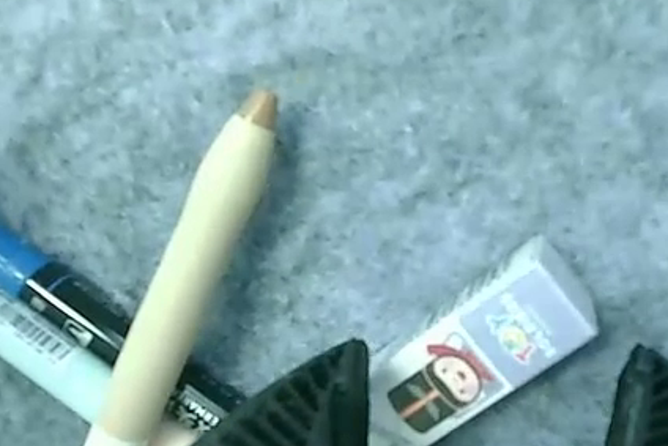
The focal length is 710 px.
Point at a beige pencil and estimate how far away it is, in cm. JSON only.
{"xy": [230, 180], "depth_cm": 11.8}
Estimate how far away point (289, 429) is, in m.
0.102
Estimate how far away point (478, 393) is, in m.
0.118
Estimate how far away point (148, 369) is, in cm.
12.6
